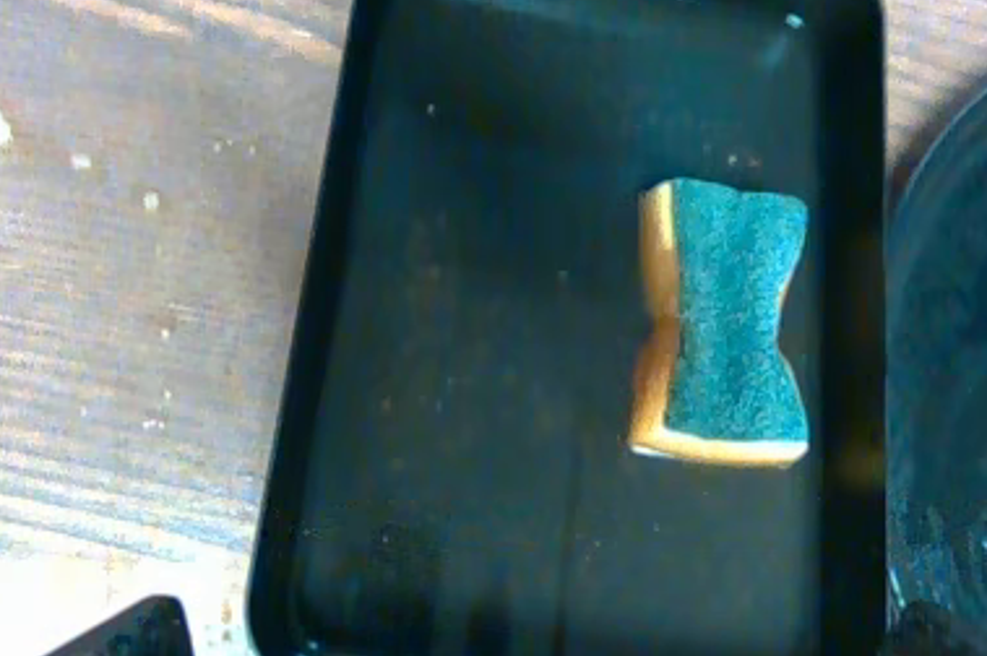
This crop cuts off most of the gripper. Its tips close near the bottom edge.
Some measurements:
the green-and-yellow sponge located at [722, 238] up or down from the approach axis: down
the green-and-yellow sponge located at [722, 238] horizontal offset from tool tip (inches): right 2.4
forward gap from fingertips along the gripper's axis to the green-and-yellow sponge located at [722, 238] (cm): 20.1
